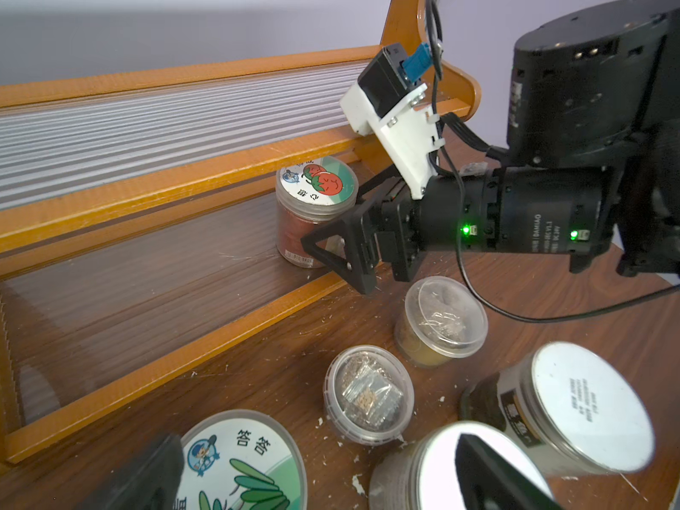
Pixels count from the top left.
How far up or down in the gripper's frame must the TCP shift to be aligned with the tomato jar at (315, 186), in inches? 1.2 inches up.
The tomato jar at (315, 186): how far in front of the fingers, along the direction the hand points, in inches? ~8.5 inches.
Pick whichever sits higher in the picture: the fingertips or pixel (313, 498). The fingertips.
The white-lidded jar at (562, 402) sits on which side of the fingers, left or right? Right.
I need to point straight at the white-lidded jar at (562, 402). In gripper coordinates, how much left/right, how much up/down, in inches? 6.8 inches to the right / 3.1 inches down.
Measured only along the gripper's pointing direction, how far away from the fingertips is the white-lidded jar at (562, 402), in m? ~0.077 metres.
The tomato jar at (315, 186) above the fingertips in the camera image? Yes.
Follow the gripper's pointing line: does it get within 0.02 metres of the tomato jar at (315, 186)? No.
